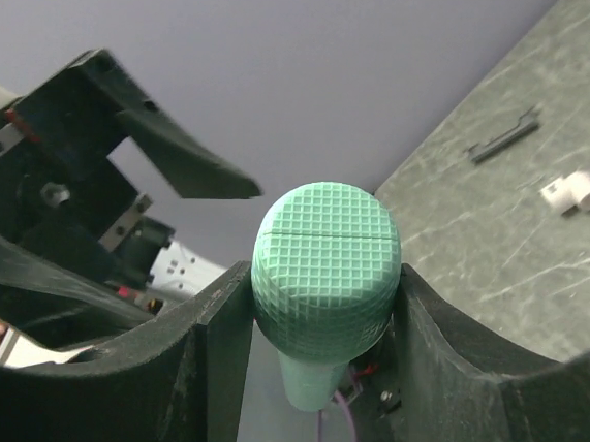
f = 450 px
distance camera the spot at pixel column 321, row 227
0.120 m
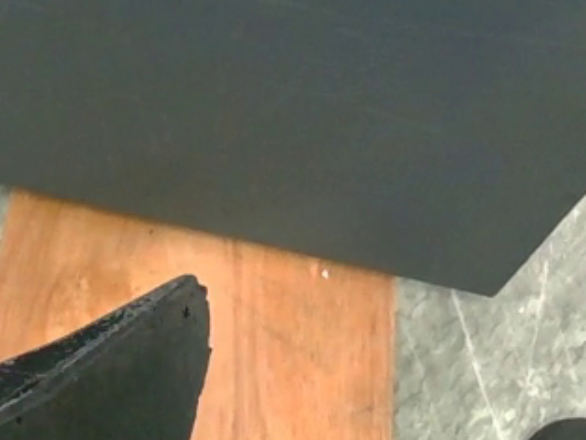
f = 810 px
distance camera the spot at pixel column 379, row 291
0.498 m
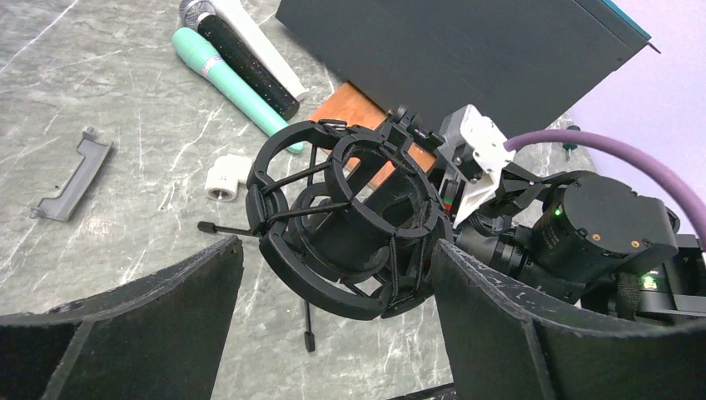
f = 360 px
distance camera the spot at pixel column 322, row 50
0.591 m
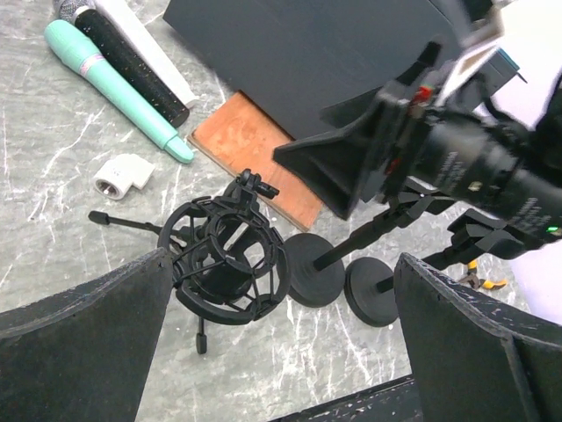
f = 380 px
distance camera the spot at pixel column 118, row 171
0.438 m
